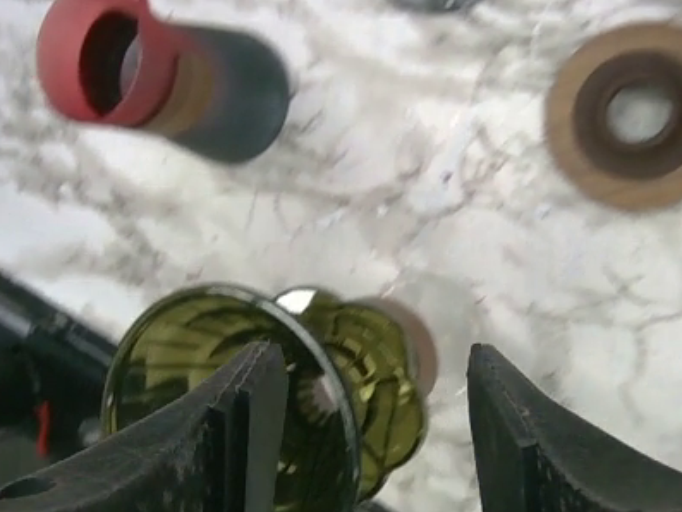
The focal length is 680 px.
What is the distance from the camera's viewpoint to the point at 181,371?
0.849 feet

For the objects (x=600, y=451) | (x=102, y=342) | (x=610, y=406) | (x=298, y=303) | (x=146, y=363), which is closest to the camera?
(x=600, y=451)

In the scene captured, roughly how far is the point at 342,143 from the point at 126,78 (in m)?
0.136

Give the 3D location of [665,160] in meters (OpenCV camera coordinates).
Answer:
(0.171, -0.050, 0.341)

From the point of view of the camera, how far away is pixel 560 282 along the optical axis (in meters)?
0.381

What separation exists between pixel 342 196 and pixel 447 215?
72mm

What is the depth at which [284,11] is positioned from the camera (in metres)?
0.457

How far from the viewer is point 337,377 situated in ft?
0.697

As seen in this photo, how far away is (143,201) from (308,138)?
145 mm

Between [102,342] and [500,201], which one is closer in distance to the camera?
[500,201]

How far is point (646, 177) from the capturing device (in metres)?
0.346

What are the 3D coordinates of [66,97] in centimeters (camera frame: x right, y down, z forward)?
(-15.1, -8.7, 38.6)

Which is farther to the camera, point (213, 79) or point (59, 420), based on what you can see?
point (59, 420)

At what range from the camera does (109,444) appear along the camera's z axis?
93 mm

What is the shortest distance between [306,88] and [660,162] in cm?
22.7

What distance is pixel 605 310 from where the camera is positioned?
37.0cm

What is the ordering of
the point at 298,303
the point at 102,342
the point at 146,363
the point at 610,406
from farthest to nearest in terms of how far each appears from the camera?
1. the point at 102,342
2. the point at 610,406
3. the point at 298,303
4. the point at 146,363

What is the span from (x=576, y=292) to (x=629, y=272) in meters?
0.032

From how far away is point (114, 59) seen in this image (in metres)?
0.414

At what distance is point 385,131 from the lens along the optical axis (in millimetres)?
427

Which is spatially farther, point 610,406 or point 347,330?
point 610,406

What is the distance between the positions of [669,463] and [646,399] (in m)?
0.037

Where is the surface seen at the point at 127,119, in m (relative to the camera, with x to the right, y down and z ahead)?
(-0.110, -0.071, 0.363)
